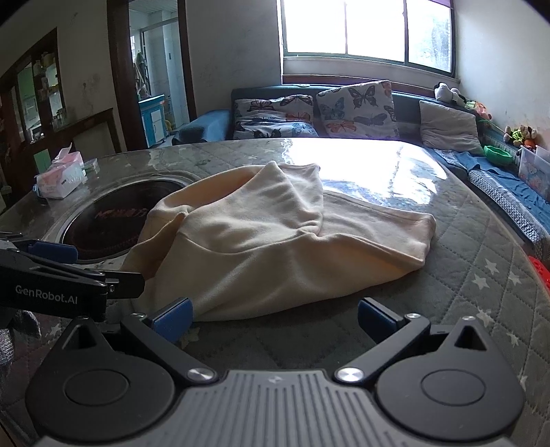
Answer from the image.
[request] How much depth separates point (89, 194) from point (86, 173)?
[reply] 4.6 in.
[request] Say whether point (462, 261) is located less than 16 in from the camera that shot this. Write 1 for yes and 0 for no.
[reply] 1
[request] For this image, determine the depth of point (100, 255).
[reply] 10.6 in.
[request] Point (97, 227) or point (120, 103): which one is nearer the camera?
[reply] Point (97, 227).
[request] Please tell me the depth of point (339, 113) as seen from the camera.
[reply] 65.3 in.
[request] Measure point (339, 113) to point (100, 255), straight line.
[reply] 71.4 in.
